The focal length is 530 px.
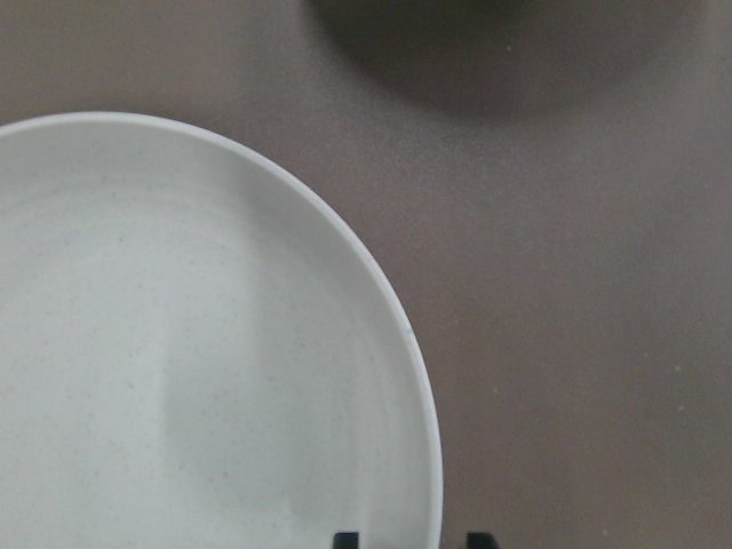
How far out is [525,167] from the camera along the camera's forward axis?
0.172 meters

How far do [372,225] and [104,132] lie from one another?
8.4 cm

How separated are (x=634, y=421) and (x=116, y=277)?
6.60 inches

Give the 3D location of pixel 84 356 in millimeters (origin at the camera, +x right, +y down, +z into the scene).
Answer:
(-89, 26, 167)

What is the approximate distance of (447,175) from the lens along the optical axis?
173 mm

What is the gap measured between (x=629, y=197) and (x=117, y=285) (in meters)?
0.166

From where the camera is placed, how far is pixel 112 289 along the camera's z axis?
0.168 metres

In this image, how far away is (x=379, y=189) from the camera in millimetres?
174

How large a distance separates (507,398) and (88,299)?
136 mm

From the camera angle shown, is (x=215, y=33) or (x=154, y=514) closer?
(x=154, y=514)

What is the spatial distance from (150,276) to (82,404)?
0.045m

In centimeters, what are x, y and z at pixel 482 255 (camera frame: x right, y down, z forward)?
(3.7, -0.6, 16.9)

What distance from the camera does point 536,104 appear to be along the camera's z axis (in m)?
0.174

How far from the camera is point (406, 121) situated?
17.5 cm

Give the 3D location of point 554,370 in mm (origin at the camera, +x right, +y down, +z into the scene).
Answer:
(58, 30, 165)

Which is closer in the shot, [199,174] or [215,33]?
[199,174]

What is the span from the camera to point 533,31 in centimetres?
17.6

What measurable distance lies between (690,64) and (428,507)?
0.528ft

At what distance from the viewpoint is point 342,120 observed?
0.580ft

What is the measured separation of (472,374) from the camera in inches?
6.53

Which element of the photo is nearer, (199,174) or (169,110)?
(199,174)
